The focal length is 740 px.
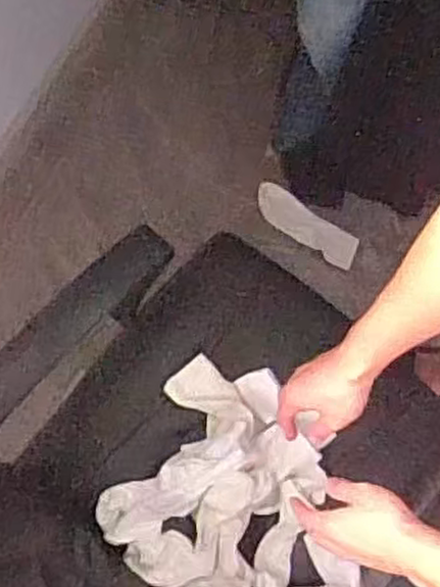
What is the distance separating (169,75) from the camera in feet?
5.10

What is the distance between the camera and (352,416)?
74.1 cm

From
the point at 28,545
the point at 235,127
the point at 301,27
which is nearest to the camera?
the point at 28,545

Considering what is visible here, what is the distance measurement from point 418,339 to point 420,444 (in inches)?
36.39

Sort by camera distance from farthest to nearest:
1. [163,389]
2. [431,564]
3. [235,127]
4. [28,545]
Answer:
[235,127] > [163,389] > [28,545] > [431,564]

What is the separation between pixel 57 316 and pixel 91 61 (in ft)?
2.21

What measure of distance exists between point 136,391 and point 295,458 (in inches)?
10.11

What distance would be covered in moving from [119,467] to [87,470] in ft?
0.15

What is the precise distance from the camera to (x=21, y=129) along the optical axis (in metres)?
1.56

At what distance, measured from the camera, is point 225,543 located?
1037 mm

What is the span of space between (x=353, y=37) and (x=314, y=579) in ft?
2.90

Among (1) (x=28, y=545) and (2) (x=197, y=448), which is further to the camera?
(2) (x=197, y=448)

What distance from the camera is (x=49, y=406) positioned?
3.470ft

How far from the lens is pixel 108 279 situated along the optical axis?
1105 millimetres

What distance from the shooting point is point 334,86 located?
4.609ft

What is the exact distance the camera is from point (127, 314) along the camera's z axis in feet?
3.66

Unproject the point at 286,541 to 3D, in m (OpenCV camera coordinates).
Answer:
(0.093, 0.345, 1.039)

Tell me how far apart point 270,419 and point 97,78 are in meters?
0.85

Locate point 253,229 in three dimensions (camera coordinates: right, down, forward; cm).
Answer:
(7.6, -14.5, 165.2)

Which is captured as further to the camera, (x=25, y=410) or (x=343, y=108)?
(x=343, y=108)

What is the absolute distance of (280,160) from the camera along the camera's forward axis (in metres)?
1.64

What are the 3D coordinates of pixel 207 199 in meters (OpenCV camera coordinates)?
(-0.027, -0.215, 1.672)

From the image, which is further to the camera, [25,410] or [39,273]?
[39,273]
